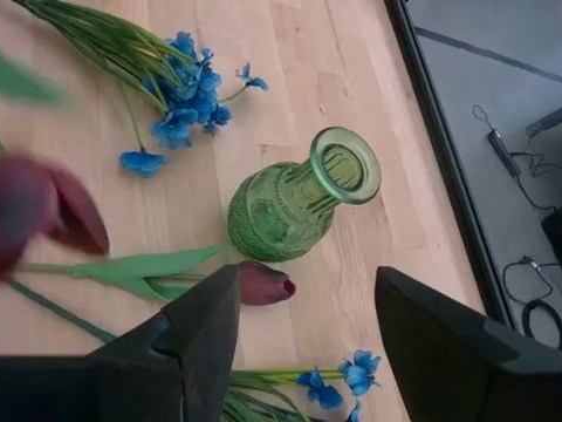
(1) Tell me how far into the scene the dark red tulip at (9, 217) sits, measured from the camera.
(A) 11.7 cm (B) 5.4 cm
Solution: A
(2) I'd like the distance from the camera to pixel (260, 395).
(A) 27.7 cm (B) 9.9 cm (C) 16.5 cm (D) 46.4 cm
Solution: A
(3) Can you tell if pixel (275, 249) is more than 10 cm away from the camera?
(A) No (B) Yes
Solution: B
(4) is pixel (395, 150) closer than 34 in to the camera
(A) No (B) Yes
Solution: B
